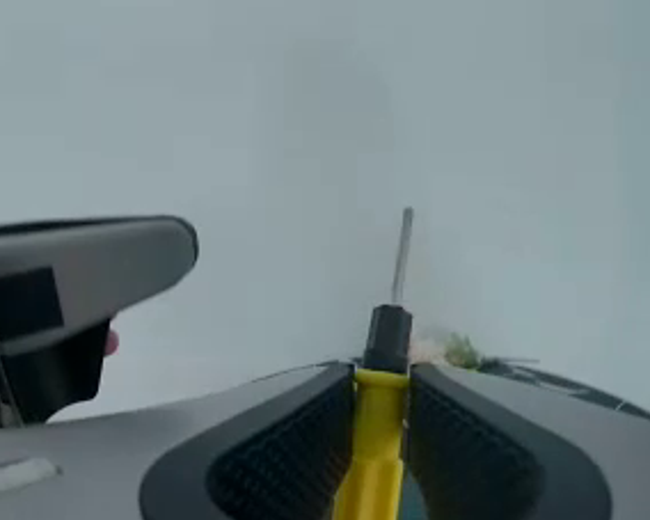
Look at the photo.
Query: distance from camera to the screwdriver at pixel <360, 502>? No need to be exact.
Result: The camera is 0.11 metres from the screwdriver at pixel <360, 502>.
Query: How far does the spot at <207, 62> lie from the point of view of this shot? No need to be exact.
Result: Estimated at 0.53 metres.
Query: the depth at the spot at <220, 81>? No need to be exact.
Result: About 0.54 metres from the camera.
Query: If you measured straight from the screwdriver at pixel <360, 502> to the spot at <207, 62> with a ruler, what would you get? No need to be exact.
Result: ~0.63 metres
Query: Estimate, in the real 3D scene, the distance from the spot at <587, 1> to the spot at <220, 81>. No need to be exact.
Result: Approximately 0.70 metres.
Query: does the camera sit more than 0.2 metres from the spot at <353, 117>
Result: Yes
